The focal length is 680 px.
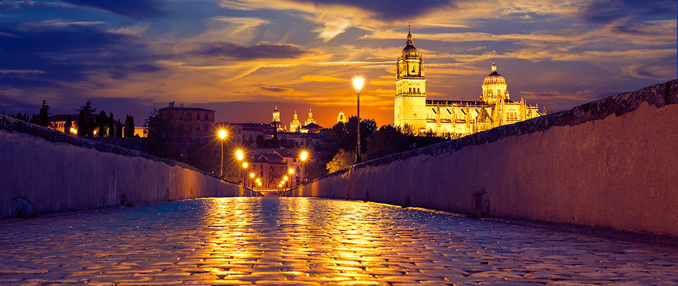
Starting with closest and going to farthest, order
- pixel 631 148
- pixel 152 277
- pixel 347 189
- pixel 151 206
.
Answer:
pixel 152 277, pixel 631 148, pixel 151 206, pixel 347 189

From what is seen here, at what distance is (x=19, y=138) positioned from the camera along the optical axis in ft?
33.7

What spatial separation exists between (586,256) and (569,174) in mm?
2801

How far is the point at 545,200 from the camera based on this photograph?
931cm

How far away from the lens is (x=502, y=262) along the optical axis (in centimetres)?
576

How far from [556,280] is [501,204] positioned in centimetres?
611

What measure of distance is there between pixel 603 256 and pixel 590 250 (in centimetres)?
44

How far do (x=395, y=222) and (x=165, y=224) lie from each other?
3529 millimetres

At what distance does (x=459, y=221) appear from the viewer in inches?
420

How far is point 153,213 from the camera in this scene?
12.7 meters

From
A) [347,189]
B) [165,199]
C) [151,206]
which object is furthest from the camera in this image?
[347,189]

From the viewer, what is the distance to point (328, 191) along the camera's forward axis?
1203 inches

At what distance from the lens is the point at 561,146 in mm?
8914

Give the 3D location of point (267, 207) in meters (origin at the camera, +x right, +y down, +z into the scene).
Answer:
(-1.76, 1.58, 16.58)

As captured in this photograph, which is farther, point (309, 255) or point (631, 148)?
point (631, 148)

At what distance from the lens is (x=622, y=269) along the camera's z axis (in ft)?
17.3

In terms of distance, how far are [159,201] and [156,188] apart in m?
0.46

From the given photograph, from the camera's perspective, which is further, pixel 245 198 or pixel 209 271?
pixel 245 198

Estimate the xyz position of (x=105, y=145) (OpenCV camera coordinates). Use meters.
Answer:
(-4.78, 0.06, 13.83)

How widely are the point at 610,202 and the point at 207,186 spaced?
78.3 feet

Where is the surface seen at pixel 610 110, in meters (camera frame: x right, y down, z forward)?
(3.15, -0.37, 7.83)

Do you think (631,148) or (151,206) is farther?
(151,206)

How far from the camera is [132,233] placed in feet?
27.1
